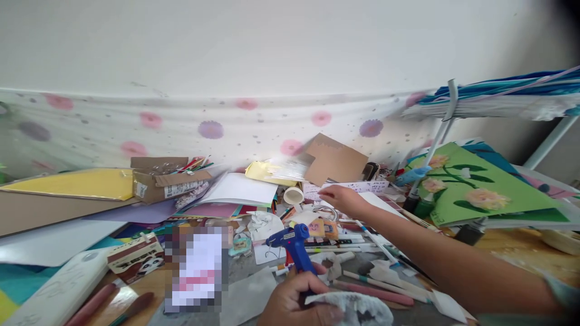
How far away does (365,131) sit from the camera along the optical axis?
565 millimetres

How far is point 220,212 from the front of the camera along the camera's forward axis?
450mm

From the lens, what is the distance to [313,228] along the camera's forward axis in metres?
0.342

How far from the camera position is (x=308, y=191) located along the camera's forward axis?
1.677 ft

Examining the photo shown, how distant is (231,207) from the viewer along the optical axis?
47.0cm

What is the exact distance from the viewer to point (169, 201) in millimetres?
488

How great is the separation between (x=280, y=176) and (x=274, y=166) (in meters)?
0.064

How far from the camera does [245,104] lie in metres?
0.485

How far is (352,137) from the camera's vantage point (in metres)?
0.575

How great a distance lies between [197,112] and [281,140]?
325 mm

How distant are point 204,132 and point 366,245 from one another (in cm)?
68.2

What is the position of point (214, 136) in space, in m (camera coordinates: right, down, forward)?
(-0.292, -0.128, 0.547)

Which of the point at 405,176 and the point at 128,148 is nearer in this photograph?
the point at 405,176

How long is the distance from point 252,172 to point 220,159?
0.194m

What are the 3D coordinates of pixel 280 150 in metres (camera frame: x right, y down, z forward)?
(-0.038, -0.062, 0.580)

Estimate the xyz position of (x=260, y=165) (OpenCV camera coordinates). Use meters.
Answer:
(-0.105, 0.018, 0.509)

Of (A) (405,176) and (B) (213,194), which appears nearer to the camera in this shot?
(B) (213,194)

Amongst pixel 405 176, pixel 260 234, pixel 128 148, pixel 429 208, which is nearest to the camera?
pixel 260 234

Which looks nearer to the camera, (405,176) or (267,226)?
(267,226)

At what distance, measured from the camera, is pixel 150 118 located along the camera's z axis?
1.686 ft

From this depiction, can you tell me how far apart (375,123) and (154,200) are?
32.77 inches

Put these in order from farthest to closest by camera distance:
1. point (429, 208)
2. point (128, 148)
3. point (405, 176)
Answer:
1. point (128, 148)
2. point (405, 176)
3. point (429, 208)

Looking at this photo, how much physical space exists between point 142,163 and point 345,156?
0.707 m
